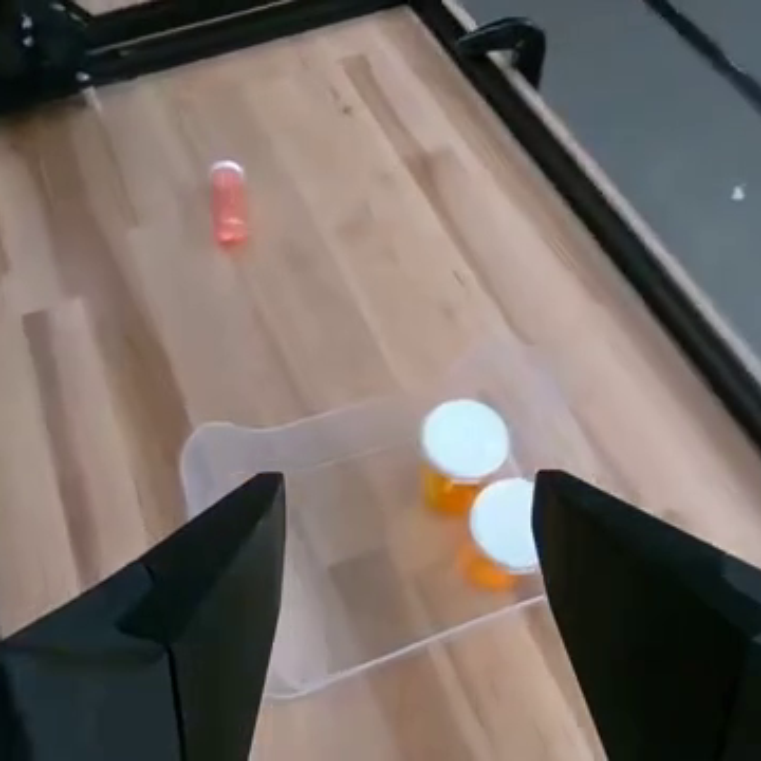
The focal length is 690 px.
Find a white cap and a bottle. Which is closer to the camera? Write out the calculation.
White cap: pixel (463, 434), depth ≈ 35.6 cm
Bottle: pixel (225, 172), depth ≈ 51.3 cm
Comparison: 35.6 < 51.3
Closer: white cap
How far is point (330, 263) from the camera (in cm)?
50.2
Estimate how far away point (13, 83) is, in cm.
56.9
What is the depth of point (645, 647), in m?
0.07
